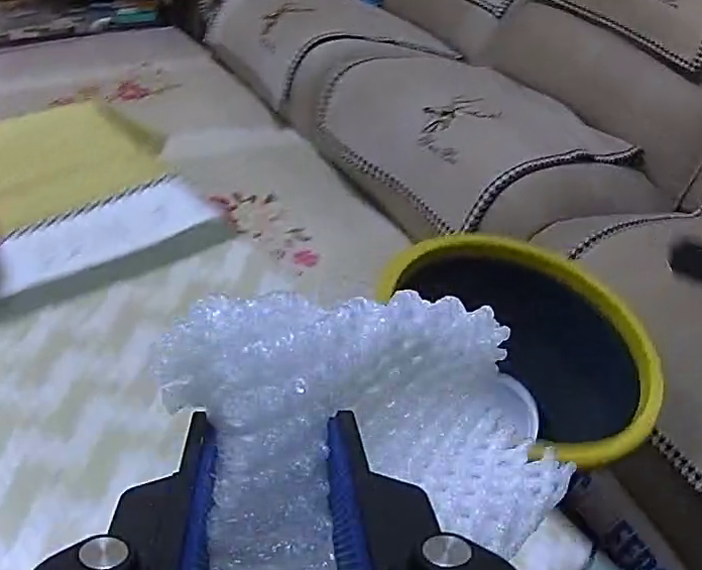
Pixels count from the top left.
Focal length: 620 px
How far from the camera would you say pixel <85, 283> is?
around 32.5 cm

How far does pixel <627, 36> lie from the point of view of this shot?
around 141.3 cm

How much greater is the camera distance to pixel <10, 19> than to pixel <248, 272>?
around 165.3 cm

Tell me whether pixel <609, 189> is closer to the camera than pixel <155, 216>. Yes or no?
no

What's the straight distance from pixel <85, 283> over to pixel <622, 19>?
around 156.3 cm

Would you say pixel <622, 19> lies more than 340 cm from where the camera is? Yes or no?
no

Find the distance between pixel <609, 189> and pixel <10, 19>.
around 219.9 cm

